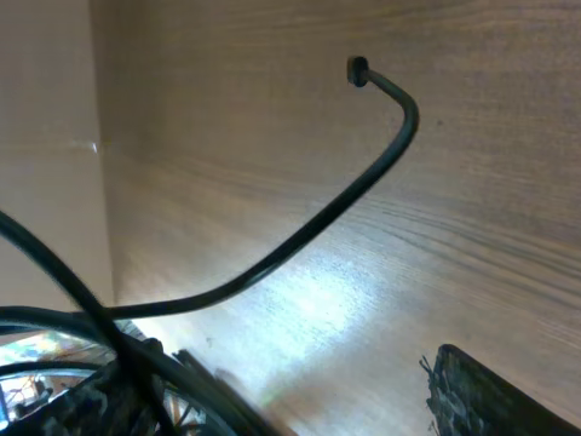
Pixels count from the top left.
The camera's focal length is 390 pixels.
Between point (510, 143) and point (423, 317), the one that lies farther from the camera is point (423, 317).
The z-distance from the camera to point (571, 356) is 0.242 metres.
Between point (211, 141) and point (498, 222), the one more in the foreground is point (498, 222).
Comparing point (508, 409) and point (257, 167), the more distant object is point (257, 167).
